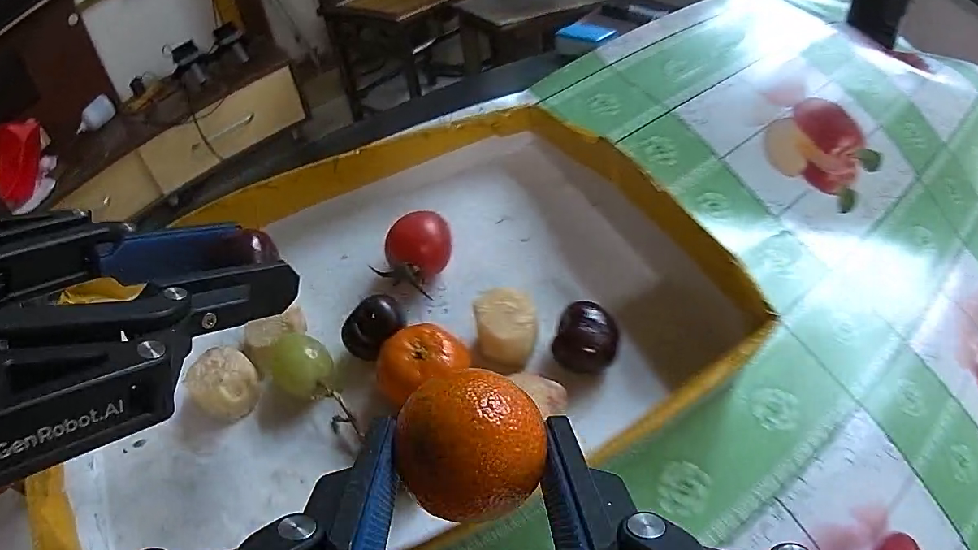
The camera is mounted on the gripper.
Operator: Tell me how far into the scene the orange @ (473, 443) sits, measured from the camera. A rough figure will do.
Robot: 10 cm
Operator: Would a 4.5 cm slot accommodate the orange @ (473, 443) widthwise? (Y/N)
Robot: Y
